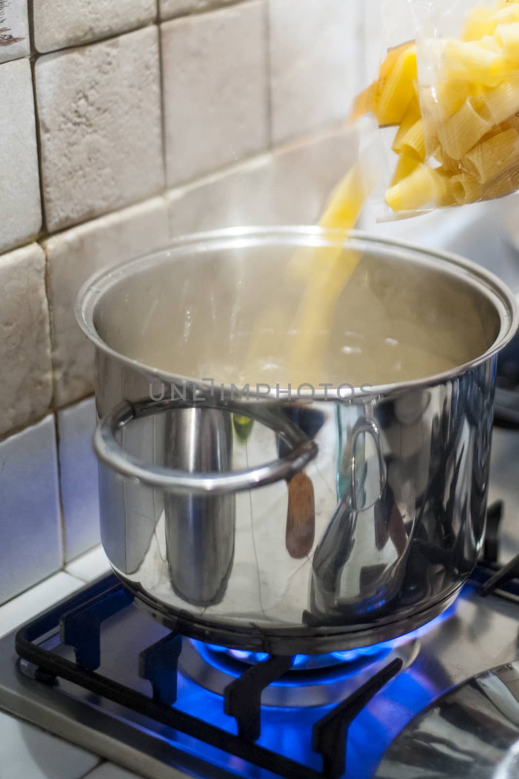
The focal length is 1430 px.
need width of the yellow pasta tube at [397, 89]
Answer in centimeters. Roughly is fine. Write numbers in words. two centimetres
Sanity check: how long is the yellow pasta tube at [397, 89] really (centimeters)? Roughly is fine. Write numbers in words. five centimetres
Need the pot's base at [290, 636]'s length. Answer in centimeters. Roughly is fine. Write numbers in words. sixteen centimetres
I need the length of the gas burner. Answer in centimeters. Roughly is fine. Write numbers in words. thirteen centimetres
